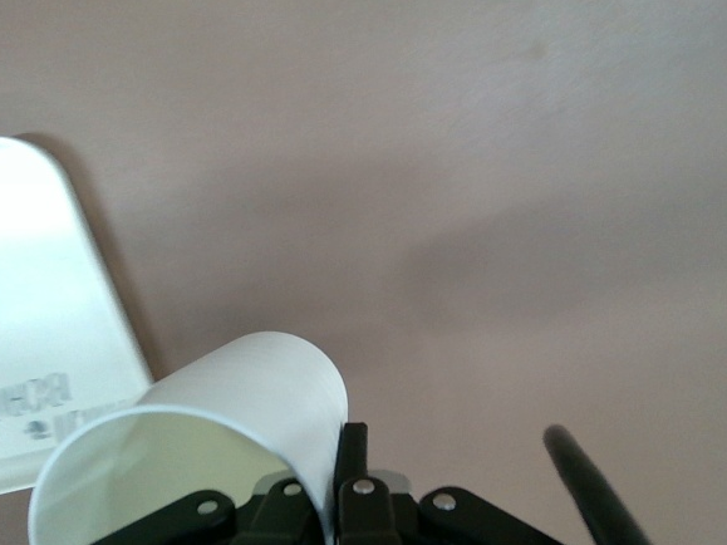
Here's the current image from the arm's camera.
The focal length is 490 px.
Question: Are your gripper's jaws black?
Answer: Yes, the gripper's jaws are black.

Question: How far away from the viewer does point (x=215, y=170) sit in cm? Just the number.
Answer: 28.0

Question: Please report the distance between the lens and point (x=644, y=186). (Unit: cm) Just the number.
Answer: 26.6

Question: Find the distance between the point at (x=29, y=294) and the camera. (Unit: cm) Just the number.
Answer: 30.6

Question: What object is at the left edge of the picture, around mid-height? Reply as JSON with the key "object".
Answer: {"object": "white item with a rounded corner and grey printing"}

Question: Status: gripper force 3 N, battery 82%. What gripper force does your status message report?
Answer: 3 N

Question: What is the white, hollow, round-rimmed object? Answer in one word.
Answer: Cup

